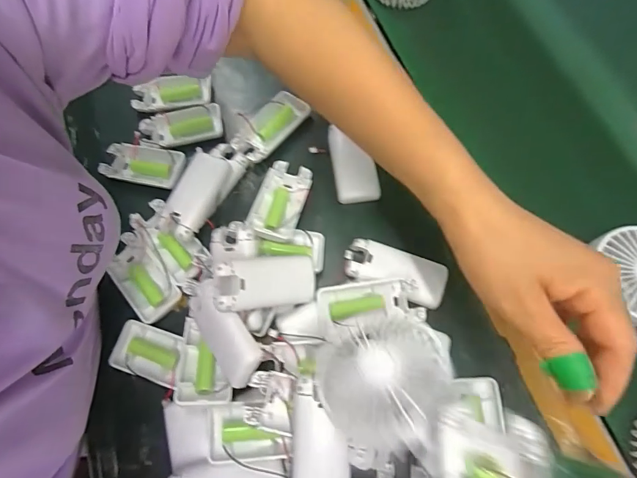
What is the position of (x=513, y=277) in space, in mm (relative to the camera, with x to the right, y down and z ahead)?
(110, 22, 225)

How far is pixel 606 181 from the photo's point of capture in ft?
1.460

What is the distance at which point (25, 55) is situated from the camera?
189 mm

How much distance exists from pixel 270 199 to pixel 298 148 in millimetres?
74

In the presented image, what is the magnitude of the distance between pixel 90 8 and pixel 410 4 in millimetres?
427

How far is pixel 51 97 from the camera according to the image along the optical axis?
9.08 inches

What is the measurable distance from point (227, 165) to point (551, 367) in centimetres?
32.0

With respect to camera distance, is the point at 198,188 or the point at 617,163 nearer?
the point at 198,188

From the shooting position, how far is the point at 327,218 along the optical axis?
16.04 inches

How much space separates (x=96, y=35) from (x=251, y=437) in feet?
1.001

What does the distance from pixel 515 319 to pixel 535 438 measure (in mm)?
70

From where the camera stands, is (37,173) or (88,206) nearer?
(37,173)

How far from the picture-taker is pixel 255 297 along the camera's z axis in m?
0.323

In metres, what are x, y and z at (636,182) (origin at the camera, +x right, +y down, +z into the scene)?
(0.339, -0.061, 0.428)

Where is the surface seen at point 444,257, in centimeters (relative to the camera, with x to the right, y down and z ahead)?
(12.2, 1.8, 38.1)

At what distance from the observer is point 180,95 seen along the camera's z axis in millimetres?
448

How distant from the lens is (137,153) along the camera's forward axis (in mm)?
426

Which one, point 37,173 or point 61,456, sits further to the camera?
point 61,456

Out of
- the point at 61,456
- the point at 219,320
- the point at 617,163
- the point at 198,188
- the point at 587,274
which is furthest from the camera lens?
the point at 617,163

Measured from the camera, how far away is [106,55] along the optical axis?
0.212m

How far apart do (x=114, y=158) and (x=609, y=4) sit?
660mm

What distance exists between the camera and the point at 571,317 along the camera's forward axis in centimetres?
22.9

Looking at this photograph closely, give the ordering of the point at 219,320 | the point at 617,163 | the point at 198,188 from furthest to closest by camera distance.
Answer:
the point at 617,163
the point at 198,188
the point at 219,320
